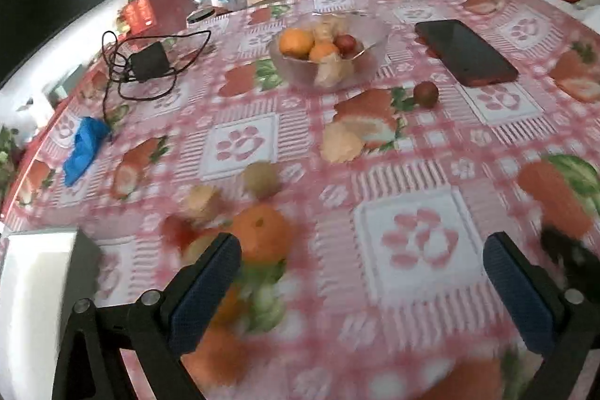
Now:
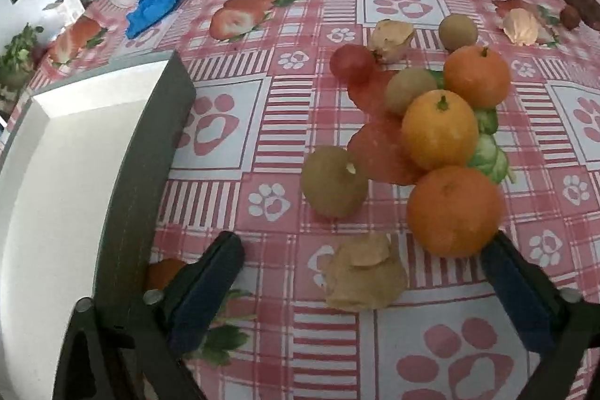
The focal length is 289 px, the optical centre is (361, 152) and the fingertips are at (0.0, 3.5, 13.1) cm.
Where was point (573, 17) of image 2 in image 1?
[425, 94]
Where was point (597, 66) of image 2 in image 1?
[457, 148]
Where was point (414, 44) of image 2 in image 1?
[230, 196]
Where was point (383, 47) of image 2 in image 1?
[192, 215]
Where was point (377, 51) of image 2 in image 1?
[187, 220]
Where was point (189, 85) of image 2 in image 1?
[95, 246]
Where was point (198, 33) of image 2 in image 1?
[105, 190]
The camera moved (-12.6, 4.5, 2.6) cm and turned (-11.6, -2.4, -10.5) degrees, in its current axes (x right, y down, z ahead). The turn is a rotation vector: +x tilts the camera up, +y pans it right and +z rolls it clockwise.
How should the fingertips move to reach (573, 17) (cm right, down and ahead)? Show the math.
In image 1: (425, 94)
Lens distortion: too large to triangulate
Depth by eye ≈ 19.8 cm
Right of the camera ≈ 20.2 cm
Down from the camera ≈ -12.9 cm
Offset = (right, down, depth) − fingertips = (20.2, -12.9, 19.8) − (0.0, 3.5, 13.1) = (20.2, -16.4, 6.7) cm
Would closing now pinch that exact spot? no
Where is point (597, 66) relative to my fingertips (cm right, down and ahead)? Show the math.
In image 1: (457, 148)
Lens distortion: too large to triangulate
Depth by eye ≈ 18.5 cm
Right of the camera ≈ 21.2 cm
Down from the camera ≈ -7.7 cm
Offset = (right, down, depth) − fingertips = (21.2, -7.7, 18.5) − (0.0, 3.5, 13.1) = (21.2, -11.2, 5.4) cm
Would closing now pinch that exact spot? no
